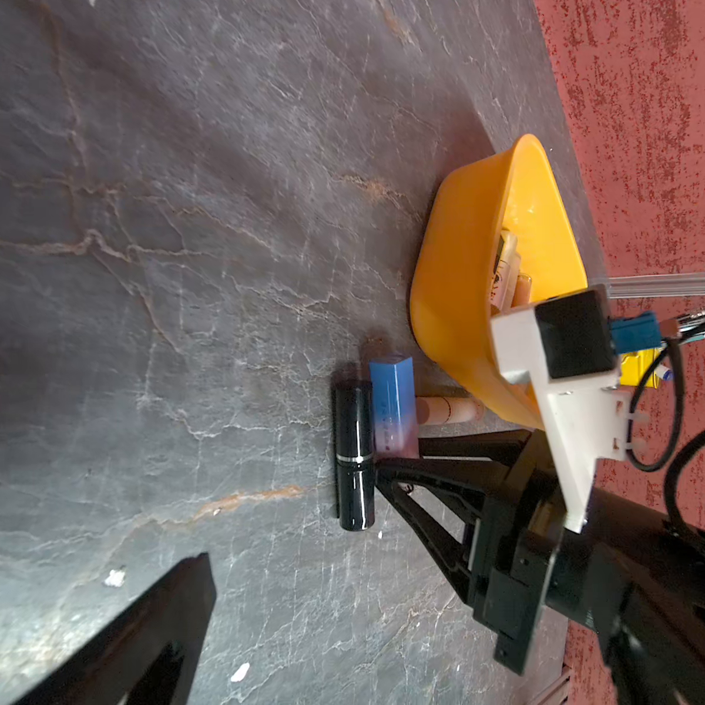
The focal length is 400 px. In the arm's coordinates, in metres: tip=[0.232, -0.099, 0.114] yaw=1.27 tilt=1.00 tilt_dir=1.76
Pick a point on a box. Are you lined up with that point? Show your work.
Box: pixel (458, 292)
Going straight down, the gripper lands at: (185, 476)
Gap right in the image ≈ 0.136 m
Gap up in the image ≈ 0.074 m
Image right, in the arm's axes = (cos(yaw), sin(yaw)) = (cos(1.27), sin(1.27)) = (0.296, 0.955)
Image up, in the arm's axes = (-sin(yaw), cos(yaw)) = (-0.955, 0.296)
Move = gap right * image right + gap up * image up = 0.136 * (0.296, 0.955) + 0.074 * (-0.955, 0.296) = (-0.030, 0.152) m
Target = tip + move = (0.232, -0.099) + (-0.030, 0.152) = (0.202, 0.053) m
Distance to move = sqrt((-0.030)^2 + 0.152^2) = 0.155 m
Lined up (within 0.02 m)? 0.155 >= 0.02, so no
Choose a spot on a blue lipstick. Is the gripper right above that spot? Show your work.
Blue lipstick: pixel (392, 402)
Going straight down, the gripper lands at: (185, 476)
Gap right in the image ≈ 0.103 m
Gap up in the image ≈ 0.015 m
Image right, in the arm's axes = (cos(yaw), sin(yaw)) = (cos(1.27), sin(1.27)) = (0.296, 0.955)
Image up, in the arm's axes = (-sin(yaw), cos(yaw)) = (-0.955, 0.296)
Move = gap right * image right + gap up * image up = 0.103 * (0.296, 0.955) + 0.015 * (-0.955, 0.296) = (0.016, 0.103) m
Target = tip + move = (0.232, -0.099) + (0.016, 0.103) = (0.248, 0.004) m
Distance to move = sqrt(0.016^2 + 0.103^2) = 0.104 m
Lined up (within 0.02 m)? 0.104 >= 0.02, so no
